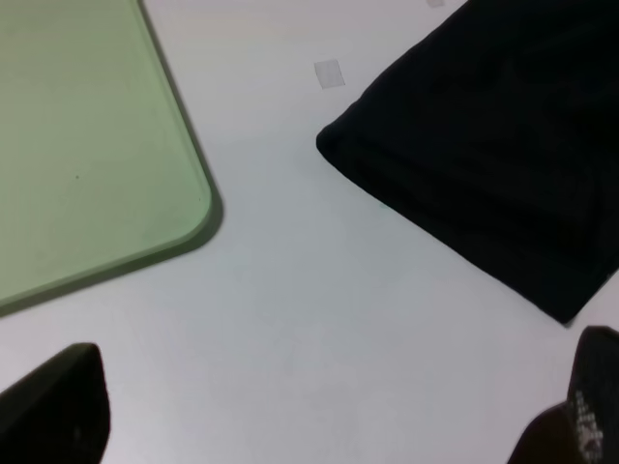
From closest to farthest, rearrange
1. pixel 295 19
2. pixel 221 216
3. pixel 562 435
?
1. pixel 562 435
2. pixel 221 216
3. pixel 295 19

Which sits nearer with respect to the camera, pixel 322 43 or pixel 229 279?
pixel 229 279

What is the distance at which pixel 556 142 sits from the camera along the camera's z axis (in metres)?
0.414

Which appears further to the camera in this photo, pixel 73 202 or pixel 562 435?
pixel 73 202

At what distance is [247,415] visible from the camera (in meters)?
0.344

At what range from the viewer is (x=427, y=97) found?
0.431 metres

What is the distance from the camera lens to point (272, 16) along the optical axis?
0.513m

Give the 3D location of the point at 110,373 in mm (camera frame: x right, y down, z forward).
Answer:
(-119, 88, 359)

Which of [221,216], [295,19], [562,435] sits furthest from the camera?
[295,19]

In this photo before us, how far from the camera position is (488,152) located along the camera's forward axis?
414mm

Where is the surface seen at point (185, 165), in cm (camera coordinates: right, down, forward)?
(-9.0, -4.6, 43.2)

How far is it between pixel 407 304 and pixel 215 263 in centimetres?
13.0

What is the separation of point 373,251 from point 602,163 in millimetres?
168

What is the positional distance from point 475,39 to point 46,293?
0.358 metres

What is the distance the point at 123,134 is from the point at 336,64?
0.584 ft

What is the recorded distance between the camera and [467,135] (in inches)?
16.54

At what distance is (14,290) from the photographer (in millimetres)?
386

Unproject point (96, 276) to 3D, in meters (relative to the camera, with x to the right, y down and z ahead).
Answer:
(-0.140, 0.032, 0.391)

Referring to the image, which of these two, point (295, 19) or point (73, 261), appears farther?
point (295, 19)

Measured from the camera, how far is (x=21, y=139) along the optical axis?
0.447 metres

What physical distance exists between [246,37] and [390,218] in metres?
0.211

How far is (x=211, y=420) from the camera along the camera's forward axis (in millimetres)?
344

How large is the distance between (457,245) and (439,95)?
11.6cm
